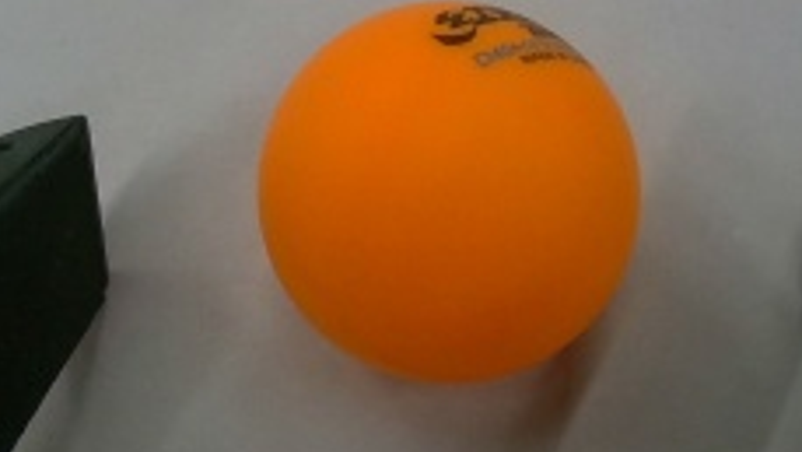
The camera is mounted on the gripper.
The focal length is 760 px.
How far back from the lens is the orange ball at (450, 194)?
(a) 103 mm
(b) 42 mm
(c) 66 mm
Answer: c
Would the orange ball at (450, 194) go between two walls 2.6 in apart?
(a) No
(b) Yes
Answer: b
